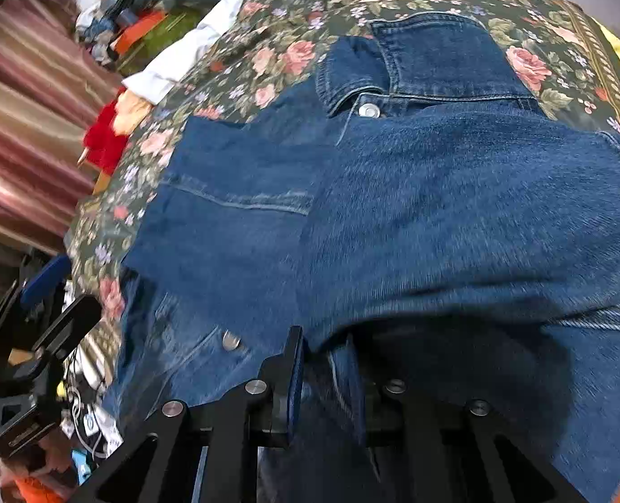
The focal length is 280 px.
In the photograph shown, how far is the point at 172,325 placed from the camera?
0.257 m

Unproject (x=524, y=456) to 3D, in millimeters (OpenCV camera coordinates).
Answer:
(51, 49, 37)

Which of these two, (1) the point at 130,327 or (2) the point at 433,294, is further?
(1) the point at 130,327

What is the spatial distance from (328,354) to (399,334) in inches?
1.15

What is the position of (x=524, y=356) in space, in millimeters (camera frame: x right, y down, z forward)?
(75, 37, 71)

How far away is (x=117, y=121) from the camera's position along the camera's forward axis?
1.500 ft

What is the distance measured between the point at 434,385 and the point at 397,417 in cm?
3.1

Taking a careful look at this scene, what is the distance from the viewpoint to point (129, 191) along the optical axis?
0.319 m

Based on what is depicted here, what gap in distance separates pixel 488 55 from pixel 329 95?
0.466 feet

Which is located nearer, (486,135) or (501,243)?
(501,243)

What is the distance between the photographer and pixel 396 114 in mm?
192

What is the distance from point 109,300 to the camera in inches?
11.73

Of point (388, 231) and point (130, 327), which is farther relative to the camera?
point (130, 327)

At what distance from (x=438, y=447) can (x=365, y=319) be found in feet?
0.163

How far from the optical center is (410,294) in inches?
3.27

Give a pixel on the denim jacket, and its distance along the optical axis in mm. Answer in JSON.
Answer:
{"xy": [457, 192], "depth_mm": 89}

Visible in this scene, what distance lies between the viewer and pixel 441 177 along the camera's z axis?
0.314 feet

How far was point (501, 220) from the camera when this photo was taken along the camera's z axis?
2.94 inches
